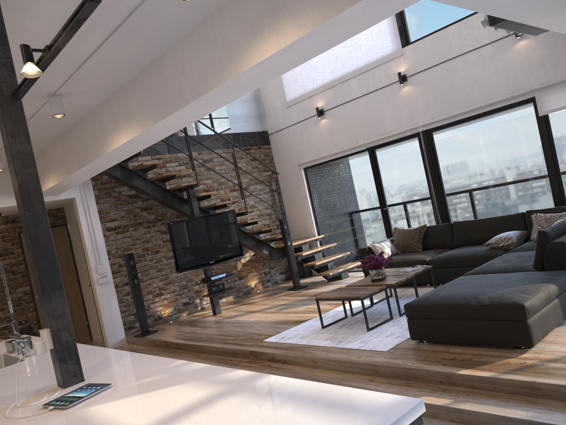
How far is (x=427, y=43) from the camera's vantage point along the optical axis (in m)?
6.96

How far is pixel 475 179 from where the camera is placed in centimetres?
687

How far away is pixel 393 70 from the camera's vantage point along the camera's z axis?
742cm

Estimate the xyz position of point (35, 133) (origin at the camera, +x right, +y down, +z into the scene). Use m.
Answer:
(-2.60, -0.90, 5.13)

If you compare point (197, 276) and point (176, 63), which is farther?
point (197, 276)

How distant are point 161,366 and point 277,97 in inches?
300

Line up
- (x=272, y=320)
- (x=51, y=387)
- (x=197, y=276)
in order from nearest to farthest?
(x=51, y=387)
(x=272, y=320)
(x=197, y=276)

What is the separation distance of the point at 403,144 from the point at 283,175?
2727 millimetres

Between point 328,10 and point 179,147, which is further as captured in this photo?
point 179,147

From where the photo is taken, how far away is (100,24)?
300cm

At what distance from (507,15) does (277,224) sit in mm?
7223

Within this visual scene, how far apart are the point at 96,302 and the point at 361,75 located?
17.6 ft

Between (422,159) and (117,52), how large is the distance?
5.13 meters

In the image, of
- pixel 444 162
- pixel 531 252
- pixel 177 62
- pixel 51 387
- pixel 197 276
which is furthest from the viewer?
pixel 197 276

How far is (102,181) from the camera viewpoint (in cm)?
737

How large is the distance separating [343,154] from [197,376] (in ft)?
22.0

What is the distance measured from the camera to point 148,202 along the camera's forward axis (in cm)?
782

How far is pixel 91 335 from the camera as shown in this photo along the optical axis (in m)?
8.68

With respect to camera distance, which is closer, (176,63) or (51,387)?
(51,387)

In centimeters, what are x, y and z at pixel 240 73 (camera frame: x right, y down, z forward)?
(-27, -92, 310)

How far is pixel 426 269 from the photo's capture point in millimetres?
5517

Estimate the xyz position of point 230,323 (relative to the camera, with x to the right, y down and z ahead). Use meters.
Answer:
(-0.70, 1.39, 6.59)

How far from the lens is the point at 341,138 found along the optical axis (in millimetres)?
8373
